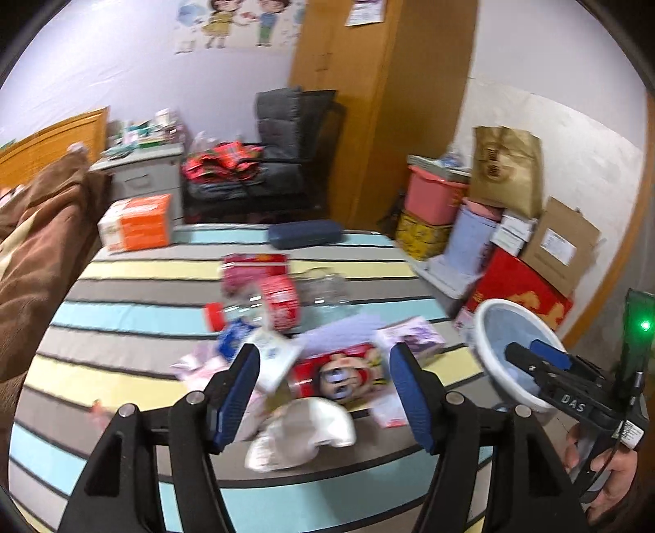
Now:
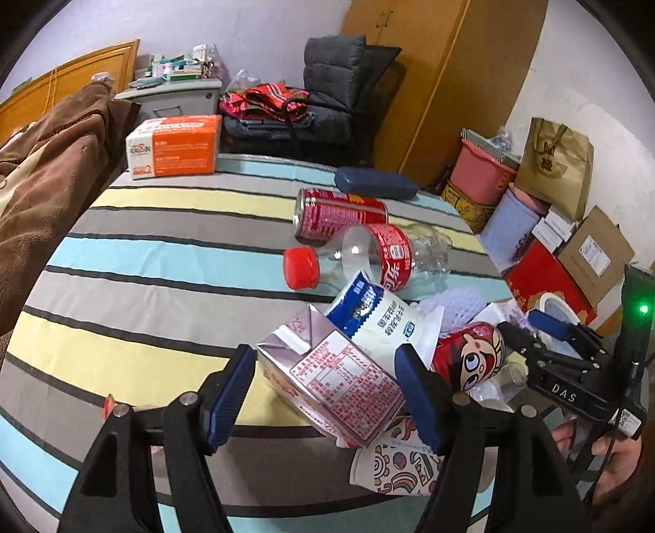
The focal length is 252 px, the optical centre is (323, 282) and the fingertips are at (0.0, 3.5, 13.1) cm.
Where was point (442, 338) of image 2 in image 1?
[307, 359]
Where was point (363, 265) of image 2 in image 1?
[261, 309]
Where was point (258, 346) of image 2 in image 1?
[175, 370]
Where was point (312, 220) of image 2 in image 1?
[231, 279]
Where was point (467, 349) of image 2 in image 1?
[330, 366]
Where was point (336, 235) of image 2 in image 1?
[240, 290]
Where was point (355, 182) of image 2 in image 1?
[280, 237]
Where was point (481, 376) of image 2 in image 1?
[355, 387]
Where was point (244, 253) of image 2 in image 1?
[188, 309]
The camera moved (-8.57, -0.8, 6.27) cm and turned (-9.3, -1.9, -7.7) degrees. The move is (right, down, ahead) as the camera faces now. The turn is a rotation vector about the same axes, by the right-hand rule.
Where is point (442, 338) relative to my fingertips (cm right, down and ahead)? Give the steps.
Same point in image 1: (307, 359)
Lens distortion: too large to triangulate
Estimated depth ≈ 14.7 cm
Right of the camera ≈ 7.7 cm
Down from the camera ≈ 3.6 cm
From the fingertips = (right, down, depth) - fingertips = (7.7, 3.6, 14.7) - (0.0, 3.5, 13.1) = (7.7, 0.1, 1.6) cm
Would the fingertips close on that exact spot? no
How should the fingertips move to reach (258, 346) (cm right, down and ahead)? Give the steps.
Same point in image 1: (175, 370)
Lens distortion: too large to triangulate
Estimated depth ≈ 11.1 cm
Right of the camera ≈ -3.0 cm
Down from the camera ≈ 2.9 cm
From the fingertips = (right, down, depth) - fingertips = (-3.0, 2.9, 11.1) - (0.0, 3.5, 13.1) = (-3.0, -0.6, -2.0) cm
Would the fingertips close on that exact spot? maybe
